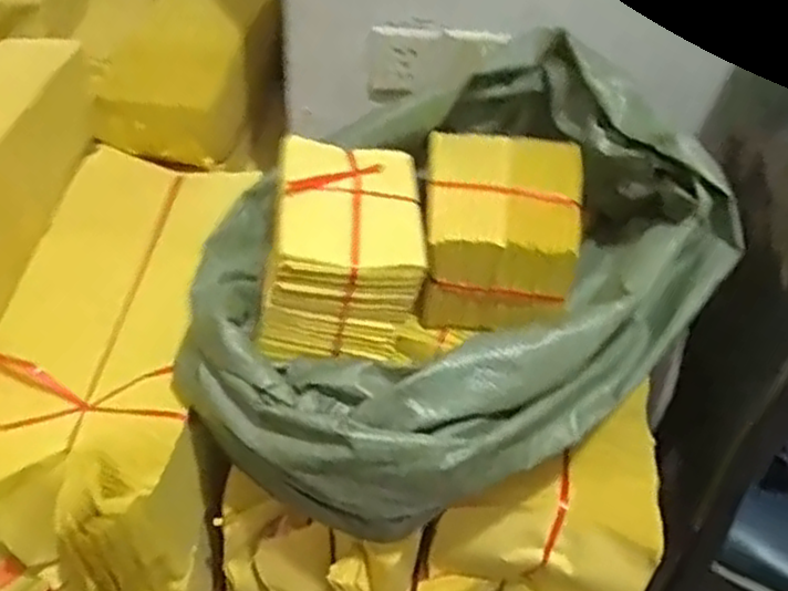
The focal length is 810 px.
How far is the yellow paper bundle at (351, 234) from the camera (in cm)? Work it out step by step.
Endpoints: (329, 145), (329, 357)
True size ≈ 19.4 cm
Size in the image = 357 − 145 = 212 px
Depth = focal length × true size / size in the image = 810 × 19.4 / 212 = 74.1 cm
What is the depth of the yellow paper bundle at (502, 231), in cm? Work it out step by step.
Endpoints: (498, 136), (498, 328)
True size ≈ 19.0 cm
Size in the image = 328 − 136 = 192 px
Depth = focal length × true size / size in the image = 810 × 19.0 / 192 = 80.2 cm
